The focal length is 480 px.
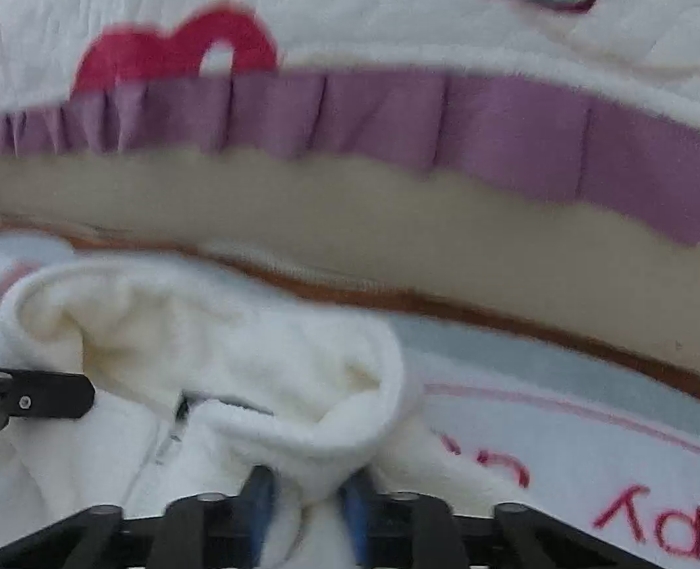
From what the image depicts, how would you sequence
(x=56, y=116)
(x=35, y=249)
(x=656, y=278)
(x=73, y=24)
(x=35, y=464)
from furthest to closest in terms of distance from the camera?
(x=35, y=249), (x=56, y=116), (x=73, y=24), (x=656, y=278), (x=35, y=464)

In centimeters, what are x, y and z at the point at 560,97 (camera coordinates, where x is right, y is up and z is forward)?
(8.3, 7.6, 17.2)

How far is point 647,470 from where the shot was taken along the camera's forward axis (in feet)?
0.581

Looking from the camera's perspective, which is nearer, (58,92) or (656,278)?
(656,278)

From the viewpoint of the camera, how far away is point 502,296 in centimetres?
24.3

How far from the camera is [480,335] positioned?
0.245 m

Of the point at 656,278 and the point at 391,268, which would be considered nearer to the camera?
the point at 656,278

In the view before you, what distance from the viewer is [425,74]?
19.3 cm

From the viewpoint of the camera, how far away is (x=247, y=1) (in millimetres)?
203

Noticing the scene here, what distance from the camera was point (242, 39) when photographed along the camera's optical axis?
0.711 ft

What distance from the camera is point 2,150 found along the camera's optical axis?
0.372m

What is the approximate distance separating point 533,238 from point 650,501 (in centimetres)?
12.9

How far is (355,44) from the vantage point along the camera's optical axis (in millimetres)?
197

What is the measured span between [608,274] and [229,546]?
0.652 ft

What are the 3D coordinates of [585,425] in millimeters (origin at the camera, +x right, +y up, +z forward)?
(109, -60, 199)

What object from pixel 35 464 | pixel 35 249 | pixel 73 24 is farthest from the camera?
pixel 35 249

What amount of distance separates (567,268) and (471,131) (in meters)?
0.077

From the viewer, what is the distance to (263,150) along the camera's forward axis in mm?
256

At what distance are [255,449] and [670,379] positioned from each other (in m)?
0.210

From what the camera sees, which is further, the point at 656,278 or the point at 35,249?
the point at 35,249

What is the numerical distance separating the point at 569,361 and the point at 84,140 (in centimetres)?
34.9

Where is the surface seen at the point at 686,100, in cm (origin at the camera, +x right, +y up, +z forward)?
(12.8, 7.5, 14.5)
